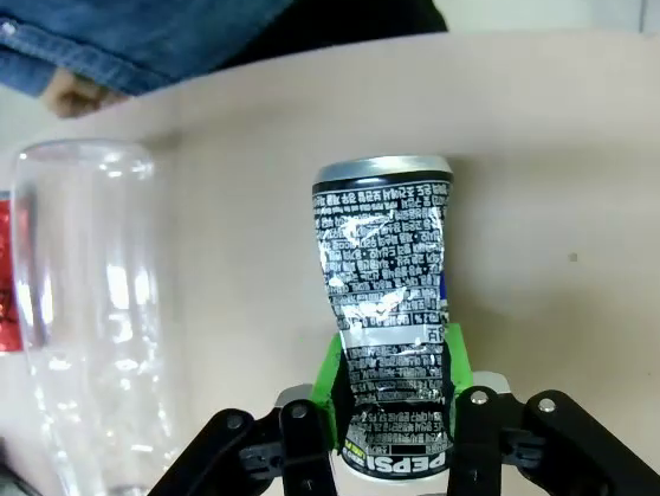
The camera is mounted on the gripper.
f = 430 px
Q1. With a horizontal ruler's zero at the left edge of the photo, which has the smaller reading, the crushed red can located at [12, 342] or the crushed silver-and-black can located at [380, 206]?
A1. the crushed red can

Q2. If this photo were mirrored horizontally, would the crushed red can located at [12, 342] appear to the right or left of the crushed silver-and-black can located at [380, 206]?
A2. right

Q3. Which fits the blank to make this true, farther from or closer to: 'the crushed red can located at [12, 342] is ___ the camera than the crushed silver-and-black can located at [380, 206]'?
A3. farther from

